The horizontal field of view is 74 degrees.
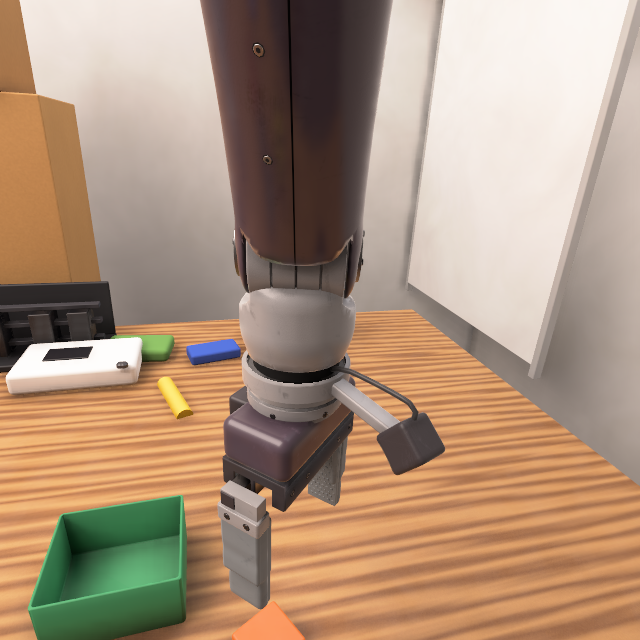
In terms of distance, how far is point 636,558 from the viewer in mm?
531

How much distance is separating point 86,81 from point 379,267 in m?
1.36

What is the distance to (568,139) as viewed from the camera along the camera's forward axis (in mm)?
1137

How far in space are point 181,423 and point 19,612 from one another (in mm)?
330

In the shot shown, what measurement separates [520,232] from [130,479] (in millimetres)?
1248

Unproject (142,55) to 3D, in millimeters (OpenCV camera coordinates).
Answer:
(-617, -919, 1485)

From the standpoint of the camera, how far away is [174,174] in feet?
5.42

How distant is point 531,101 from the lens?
1252mm

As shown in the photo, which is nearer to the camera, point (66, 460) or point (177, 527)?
point (177, 527)

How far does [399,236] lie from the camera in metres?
2.01

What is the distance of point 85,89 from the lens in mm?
1478

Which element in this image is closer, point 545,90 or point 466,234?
point 545,90

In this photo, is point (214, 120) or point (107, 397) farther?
point (214, 120)

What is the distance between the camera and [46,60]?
1.42 meters

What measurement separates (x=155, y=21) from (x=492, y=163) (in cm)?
124.2

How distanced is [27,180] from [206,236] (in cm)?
88.4

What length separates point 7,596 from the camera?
45.0 cm

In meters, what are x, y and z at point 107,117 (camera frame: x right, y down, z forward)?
(-0.759, -0.723, 1.526)

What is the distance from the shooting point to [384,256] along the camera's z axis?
2029mm

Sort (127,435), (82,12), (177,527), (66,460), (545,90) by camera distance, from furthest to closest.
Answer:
1. (82,12)
2. (545,90)
3. (127,435)
4. (66,460)
5. (177,527)

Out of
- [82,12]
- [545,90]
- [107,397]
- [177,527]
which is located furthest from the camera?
[82,12]

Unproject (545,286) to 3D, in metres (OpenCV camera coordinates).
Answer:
(0.655, -0.097, 1.242)

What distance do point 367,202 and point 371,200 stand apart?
0.067 feet
